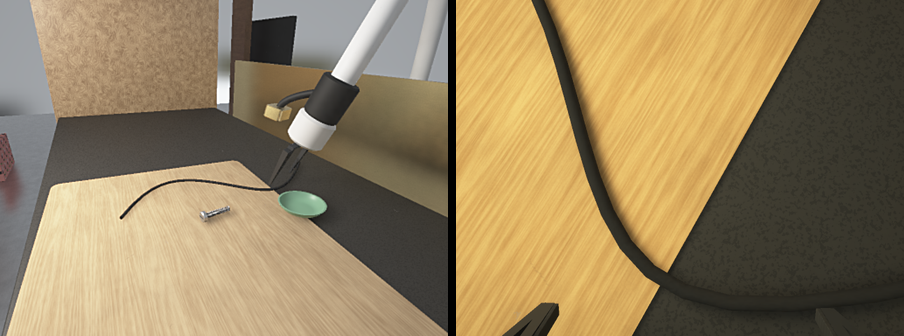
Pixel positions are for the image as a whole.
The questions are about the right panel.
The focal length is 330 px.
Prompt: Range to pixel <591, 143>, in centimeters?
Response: about 15.4 centimeters

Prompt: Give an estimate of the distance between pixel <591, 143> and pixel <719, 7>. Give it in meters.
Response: about 0.092 meters

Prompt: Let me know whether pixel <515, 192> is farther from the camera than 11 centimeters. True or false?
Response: true

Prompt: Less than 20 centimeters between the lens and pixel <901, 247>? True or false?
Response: true

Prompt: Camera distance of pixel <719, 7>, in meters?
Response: about 0.163 meters

